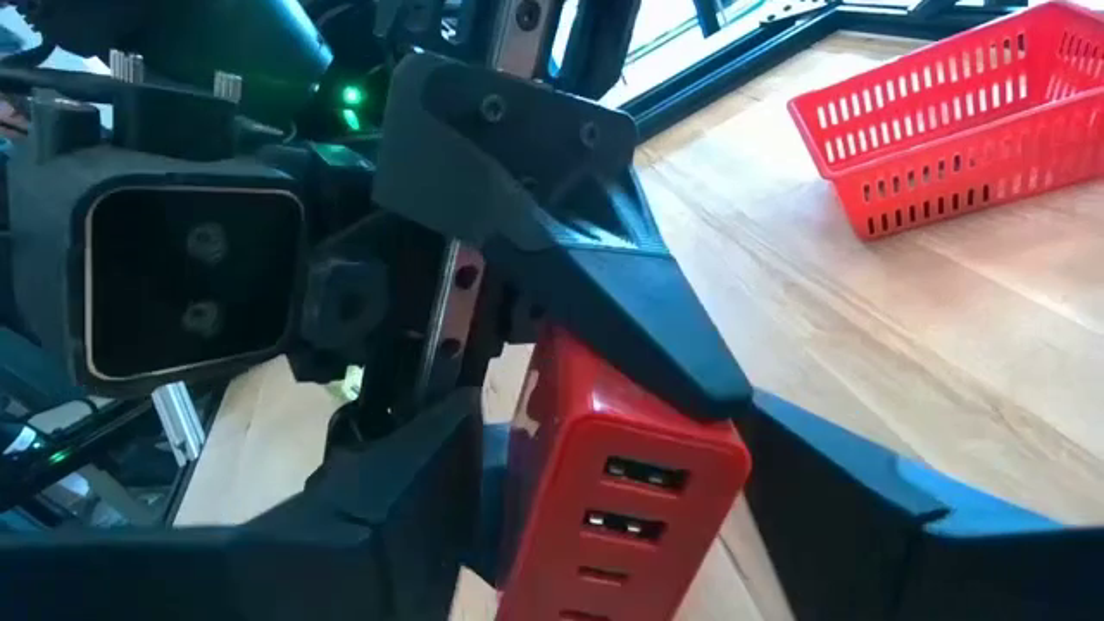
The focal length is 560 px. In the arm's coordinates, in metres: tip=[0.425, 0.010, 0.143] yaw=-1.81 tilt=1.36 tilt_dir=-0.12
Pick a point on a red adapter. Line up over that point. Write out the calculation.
Red adapter: pixel (627, 480)
Where the gripper would land: (617, 406)
Gap right in the image ≈ 0.005 m
Gap up in the image ≈ -0.029 m
Image right, in the arm's axes = (cos(yaw), sin(yaw)) = (cos(-1.81), sin(-1.81)) = (-0.237, -0.972)
Image up, in the arm's axes = (-sin(yaw), cos(yaw)) = (0.972, -0.237)
Move = gap right · image right + gap up · image up = 0.005 · (-0.237, -0.972) + (-0.029) · (0.972, -0.237) = (-0.029, 0.002) m
Goal = tip + move = (0.425, 0.010) + (-0.029, 0.002) = (0.396, 0.012) m
Distance to move = √((-0.029)² + 0.002²) = 0.029 m
Already lined up (within 0.02 m)? 0.029 ≥ 0.02, so no
